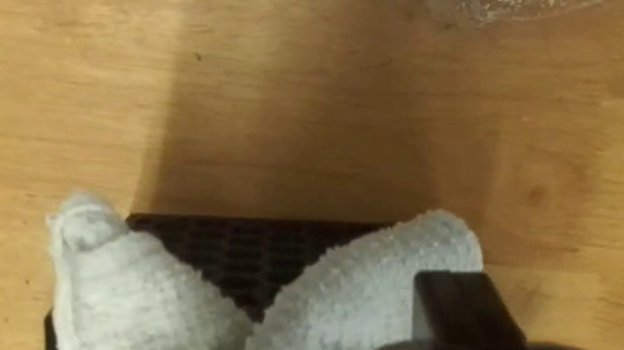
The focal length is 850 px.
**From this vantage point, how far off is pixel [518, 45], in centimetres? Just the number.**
35.3

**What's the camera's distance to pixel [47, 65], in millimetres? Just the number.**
348

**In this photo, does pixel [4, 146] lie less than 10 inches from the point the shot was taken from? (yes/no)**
no

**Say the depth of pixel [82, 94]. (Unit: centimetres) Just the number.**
35.1

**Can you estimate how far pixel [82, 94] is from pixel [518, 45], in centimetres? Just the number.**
18.1

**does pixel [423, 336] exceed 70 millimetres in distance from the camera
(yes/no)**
yes

